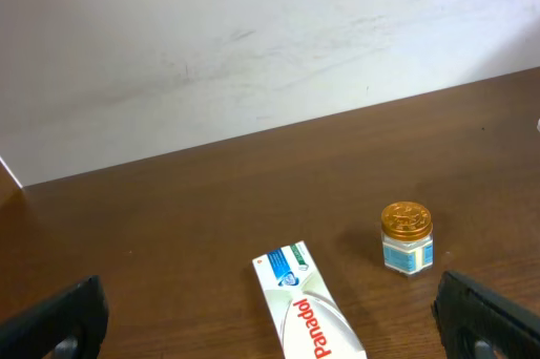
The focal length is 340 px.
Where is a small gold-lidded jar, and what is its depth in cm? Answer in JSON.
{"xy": [405, 216], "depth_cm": 27.7}
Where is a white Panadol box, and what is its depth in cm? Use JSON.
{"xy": [316, 334], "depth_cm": 23.4}
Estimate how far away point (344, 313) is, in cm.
27.6
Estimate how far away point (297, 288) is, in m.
0.271
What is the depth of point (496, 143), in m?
0.426
